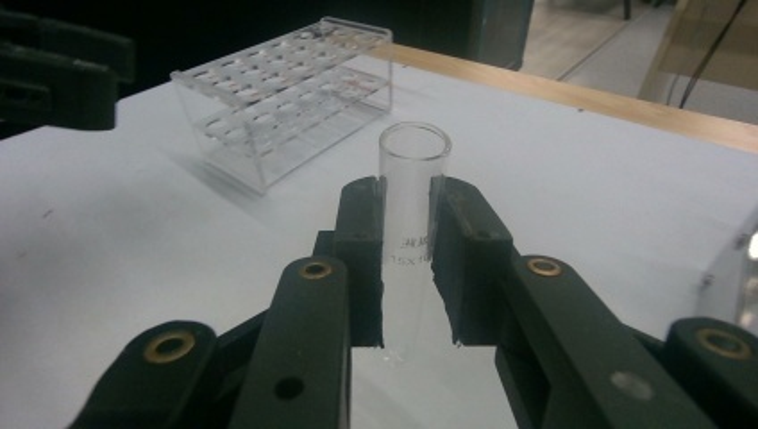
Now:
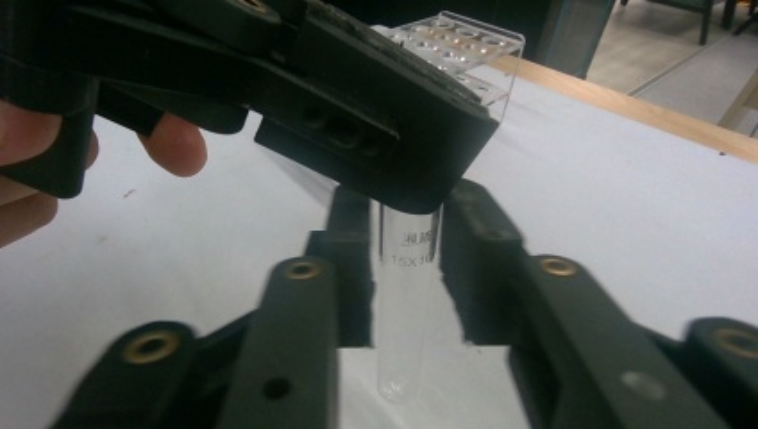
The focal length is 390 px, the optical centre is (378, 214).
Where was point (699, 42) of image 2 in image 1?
[624, 17]
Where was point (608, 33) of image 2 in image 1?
[541, 18]
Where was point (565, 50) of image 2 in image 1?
[499, 40]
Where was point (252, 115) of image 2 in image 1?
[168, 132]
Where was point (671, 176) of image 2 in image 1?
[535, 133]
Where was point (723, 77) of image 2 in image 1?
[648, 47]
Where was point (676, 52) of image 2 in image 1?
[605, 29]
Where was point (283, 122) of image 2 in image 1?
moved
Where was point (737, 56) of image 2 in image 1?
[658, 26]
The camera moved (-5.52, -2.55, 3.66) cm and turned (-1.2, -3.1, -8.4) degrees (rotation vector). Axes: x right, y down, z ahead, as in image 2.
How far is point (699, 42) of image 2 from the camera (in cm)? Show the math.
Same point in image 1: (624, 17)
Lens distortion: small
Without the rotation = (624, 17) rotated by (1.2, 3.1, 8.4) degrees = (686, 40)
Disparity in x = 686 − 699 = -13 px
Pixels from centre = 686 − 378 = 308 px
Depth = (focal length × move right − pixels from centre × move ahead) / disparity = (390 × (-5.52) − 308 × 3.66) / (-13) = (-2152.8 − 1127.28) / (-13) = -3280.08 / (-13) = 252.3 cm
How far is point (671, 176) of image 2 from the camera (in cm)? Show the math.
Same point in image 1: (535, 133)
Lens distortion: small
Without the rotation = (535, 133) rotated by (1.2, 3.1, 8.4) degrees = (572, 148)
Disparity in x = 572 − 671 = -99 px
Pixels from centre = 572 − 378 = 194 px
Depth = (focal length × move right − pixels from centre × move ahead) / disparity = (390 × (-5.52) − 194 × 3.66) / (-99) = (-2152.8 − 710.04) / (-99) = -2862.84 / (-99) = 28.9 cm
